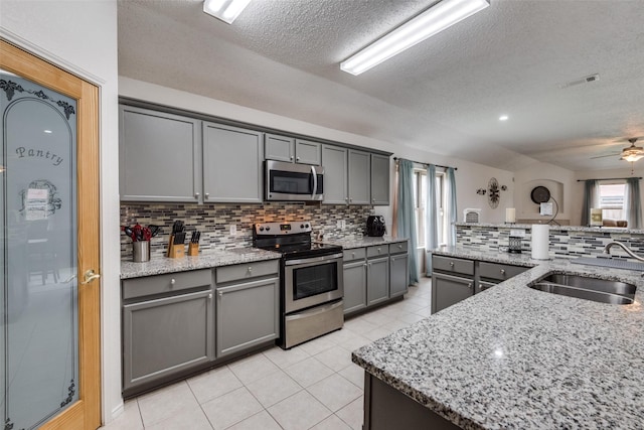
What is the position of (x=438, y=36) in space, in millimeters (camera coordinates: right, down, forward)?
(911, -1396, 2244)

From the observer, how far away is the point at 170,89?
2738 millimetres

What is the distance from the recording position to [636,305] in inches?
53.1

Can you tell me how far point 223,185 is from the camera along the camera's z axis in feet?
8.87

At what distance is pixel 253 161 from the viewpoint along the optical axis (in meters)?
2.88

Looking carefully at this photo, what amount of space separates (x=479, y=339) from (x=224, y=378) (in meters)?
2.08

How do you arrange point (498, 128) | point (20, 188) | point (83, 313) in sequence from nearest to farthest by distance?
point (20, 188)
point (83, 313)
point (498, 128)

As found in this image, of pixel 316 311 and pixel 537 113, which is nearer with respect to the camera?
pixel 316 311

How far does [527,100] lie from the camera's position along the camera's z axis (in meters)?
3.54

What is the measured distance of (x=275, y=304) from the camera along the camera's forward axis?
273 centimetres

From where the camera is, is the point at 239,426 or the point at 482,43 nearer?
the point at 239,426

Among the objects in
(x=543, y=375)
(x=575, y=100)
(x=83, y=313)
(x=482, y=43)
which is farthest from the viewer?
(x=575, y=100)

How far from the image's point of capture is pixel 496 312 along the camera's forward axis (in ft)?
4.13

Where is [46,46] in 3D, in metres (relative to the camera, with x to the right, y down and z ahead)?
(-1.43, -0.87, 1.48)

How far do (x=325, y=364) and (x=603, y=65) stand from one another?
375 centimetres

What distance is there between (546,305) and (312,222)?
2773mm

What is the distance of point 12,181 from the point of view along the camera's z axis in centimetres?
140

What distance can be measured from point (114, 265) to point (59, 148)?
76 centimetres

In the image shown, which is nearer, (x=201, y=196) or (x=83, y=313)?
(x=83, y=313)

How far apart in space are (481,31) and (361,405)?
2.87 meters

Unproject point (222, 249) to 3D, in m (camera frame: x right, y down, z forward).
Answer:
(-1.04, 0.36, 2.99)

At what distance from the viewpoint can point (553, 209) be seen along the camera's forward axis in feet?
26.7

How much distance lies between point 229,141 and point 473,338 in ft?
8.19
